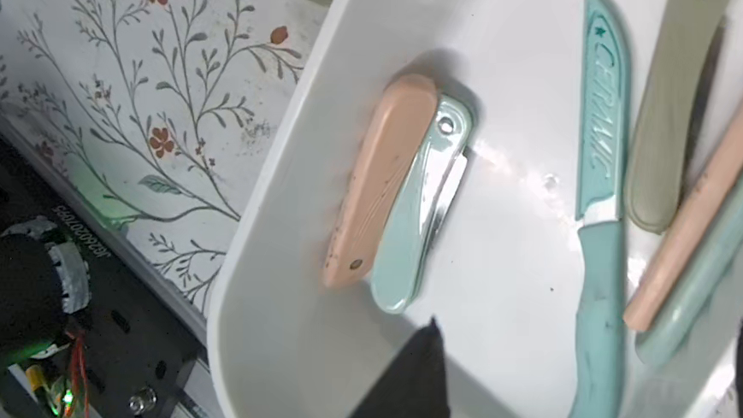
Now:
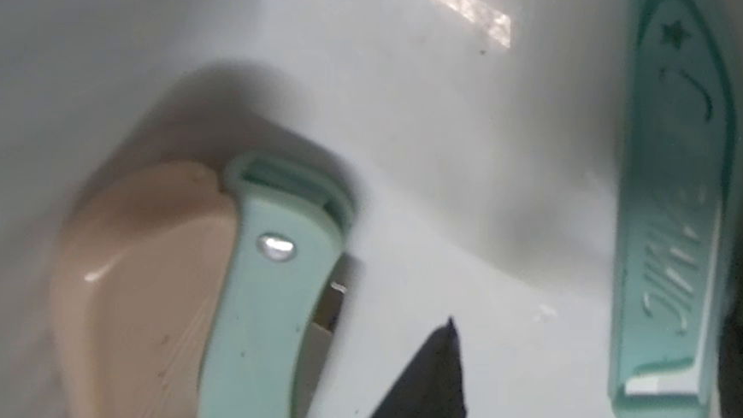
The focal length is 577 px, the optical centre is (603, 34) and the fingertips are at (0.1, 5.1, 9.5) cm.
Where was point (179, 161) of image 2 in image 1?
[423, 75]
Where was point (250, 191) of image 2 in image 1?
[444, 96]
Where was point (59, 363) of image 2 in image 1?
[358, 160]
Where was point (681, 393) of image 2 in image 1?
[607, 220]
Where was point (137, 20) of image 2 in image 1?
[419, 17]
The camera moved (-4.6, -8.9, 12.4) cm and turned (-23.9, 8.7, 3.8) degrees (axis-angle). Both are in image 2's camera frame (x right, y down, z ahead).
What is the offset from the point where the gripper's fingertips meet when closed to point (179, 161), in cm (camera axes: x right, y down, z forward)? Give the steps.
In image 1: (423, 75)
Lens distortion: small
Without the rotation = (423, 75) rotated by (23.9, -8.7, -3.8) degrees = (301, -163)
Disparity in y = -163 - 161 = -324 px
Pixels from centre = -163 - 34 = -197 px
Depth = (focal length × move down - pixels from centre × move ahead) / disparity = (577 × (-8.9) - (-197) × 12.4) / (-324) = (-5135.3 - (-2442.8)) / (-324) = -2692.5 / (-324) = 8.3 cm
Right of the camera = (x - centre x) × depth / focal length = (179 - 603) × 8.3 / 577 = -6.1 cm
Down from the camera = (y - centre y) × depth / focal length = (161 - 34) × 8.3 / 577 = 1.8 cm
Offset = (right, down, depth) - fingertips = (-6.1, 1.8, 8.3) - (0.1, 5.1, 9.5) = (-6.2, -3.3, -1.2) cm
Is that point where the fingertips would close? no
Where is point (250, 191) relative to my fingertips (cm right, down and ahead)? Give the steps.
In image 1: (444, 96)
Lens distortion: small
Without the rotation = (444, 96) rotated by (23.9, -8.7, -3.8) degrees = (331, -140)
Disparity in y = -140 - 191 = -331 px
Pixels from centre = -140 - 34 = -174 px
Depth = (focal length × move down - pixels from centre × move ahead) / disparity = (577 × (-8.9) - (-174) × 12.4) / (-331) = (-5135.3 - (-2157.6)) / (-331) = -2977.7 / (-331) = 9.0 cm
Right of the camera = (x - centre x) × depth / focal length = (250 - 603) × 9.0 / 577 = -5.5 cm
Down from the camera = (y - centre y) × depth / focal length = (191 - 34) × 9.0 / 577 = 2.4 cm
Offset = (right, down, depth) - fingertips = (-5.5, 2.4, 9.0) - (0.1, 5.1, 9.5) = (-5.6, -2.7, -0.5) cm
Is that point where the fingertips would close? no
